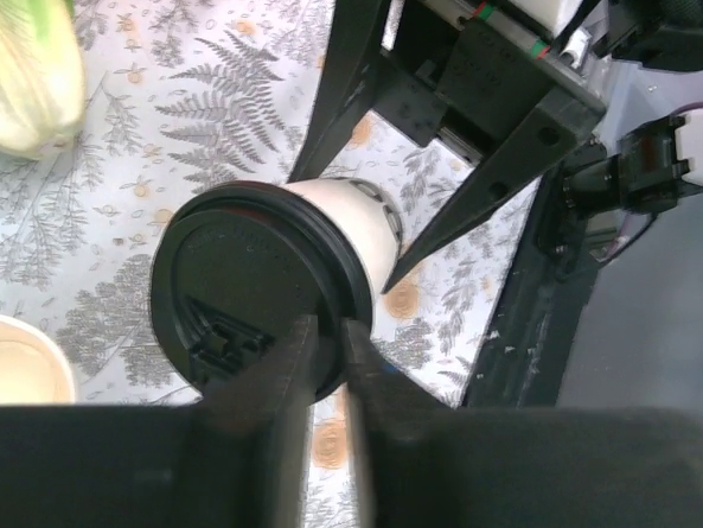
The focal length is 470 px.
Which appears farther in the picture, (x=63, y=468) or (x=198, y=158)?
(x=198, y=158)

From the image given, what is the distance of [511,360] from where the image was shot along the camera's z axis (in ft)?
1.660

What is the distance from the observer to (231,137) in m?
0.380

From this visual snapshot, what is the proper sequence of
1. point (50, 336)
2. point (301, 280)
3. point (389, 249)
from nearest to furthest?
point (301, 280) → point (389, 249) → point (50, 336)

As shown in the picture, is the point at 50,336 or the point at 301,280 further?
the point at 50,336

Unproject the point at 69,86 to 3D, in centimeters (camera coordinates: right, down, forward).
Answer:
(-16.3, -10.3, 26.1)

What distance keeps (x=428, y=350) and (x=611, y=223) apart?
340 mm

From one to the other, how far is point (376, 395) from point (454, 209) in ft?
0.461

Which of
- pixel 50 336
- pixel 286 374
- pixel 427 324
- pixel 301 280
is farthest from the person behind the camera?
pixel 427 324

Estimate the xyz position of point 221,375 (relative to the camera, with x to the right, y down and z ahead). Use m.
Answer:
(-0.047, 0.040, 0.166)

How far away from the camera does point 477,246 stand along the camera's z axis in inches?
19.73

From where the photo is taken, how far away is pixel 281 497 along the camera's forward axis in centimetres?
6.9

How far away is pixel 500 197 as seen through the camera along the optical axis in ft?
0.656

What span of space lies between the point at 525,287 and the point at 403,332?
7.01 inches

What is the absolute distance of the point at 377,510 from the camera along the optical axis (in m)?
0.062

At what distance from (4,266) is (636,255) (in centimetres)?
71.7

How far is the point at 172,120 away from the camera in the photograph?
357 millimetres

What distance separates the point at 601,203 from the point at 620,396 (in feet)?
0.811

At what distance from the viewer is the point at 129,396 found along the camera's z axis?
0.316 meters

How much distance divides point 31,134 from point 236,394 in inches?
9.81

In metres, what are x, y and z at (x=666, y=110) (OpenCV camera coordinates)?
(0.493, -0.239, 0.744)

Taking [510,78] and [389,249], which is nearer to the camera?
[510,78]

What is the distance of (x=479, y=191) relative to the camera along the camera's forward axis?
0.202 m
